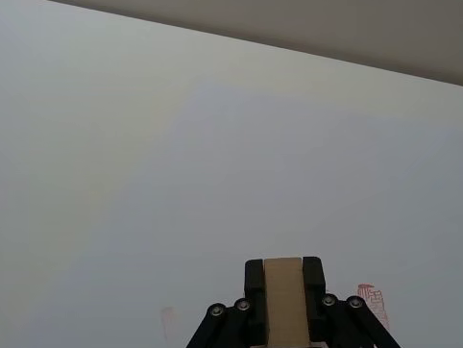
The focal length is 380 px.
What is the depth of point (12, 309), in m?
0.180
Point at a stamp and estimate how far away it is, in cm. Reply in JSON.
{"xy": [283, 310], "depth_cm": 14.7}
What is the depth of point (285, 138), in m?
0.233
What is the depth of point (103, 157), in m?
0.233
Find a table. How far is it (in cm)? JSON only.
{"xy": [35, 79], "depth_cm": 27.8}
